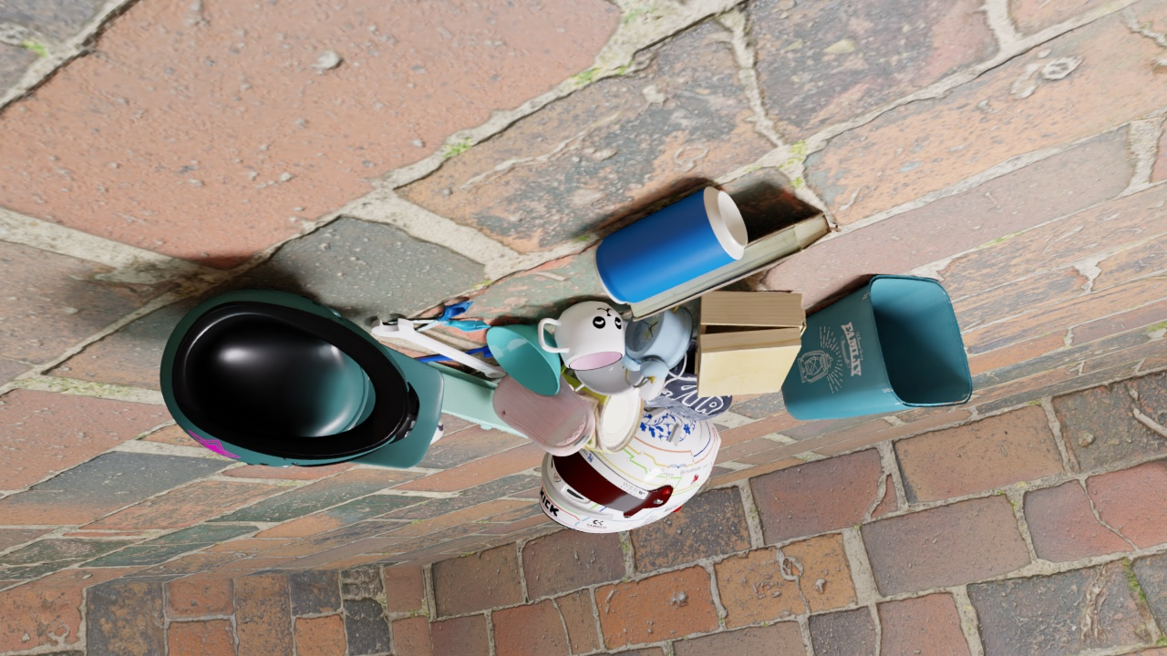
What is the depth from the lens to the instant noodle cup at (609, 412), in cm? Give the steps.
Edges: (565, 370), (623, 448)
Physical span parallel to the image plane ≈ 14.4 cm
Apparent span = √((623 - 565)² + (448 - 370)²) = 97 px
Focal length ≈ 840 px
Distance from the camera = focal length × physical span / apparent span = 840 × 14.4 / 97 = 124.7 cm
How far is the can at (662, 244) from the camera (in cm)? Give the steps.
Edges: (600, 278), (741, 214)
Physical span parallel to the image plane ≈ 16.0 cm
Apparent span = √((741 - 600)² + (278 - 214)²) = 155 px
Distance from the camera = focal length × physical span / apparent span = 840 × 16.0 / 155 = 86.7 cm
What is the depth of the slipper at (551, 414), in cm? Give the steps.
Edges: (501, 378), (590, 439)
Physical span parallel to the image plane ≈ 14.8 cm
Apparent span = √((590 - 501)² + (439 - 378)²) = 108 px
Distance from the camera = focal length × physical span / apparent span = 840 × 14.8 / 108 = 115.1 cm
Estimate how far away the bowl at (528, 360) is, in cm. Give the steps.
Edges: (497, 326), (553, 395)
Physical span parallel to the image plane ≈ 11.6 cm
Apparent span = √((553 - 497)² + (395 - 326)²) = 89 px
Distance from the camera = focal length × physical span / apparent span = 840 × 11.6 / 89 = 109.5 cm
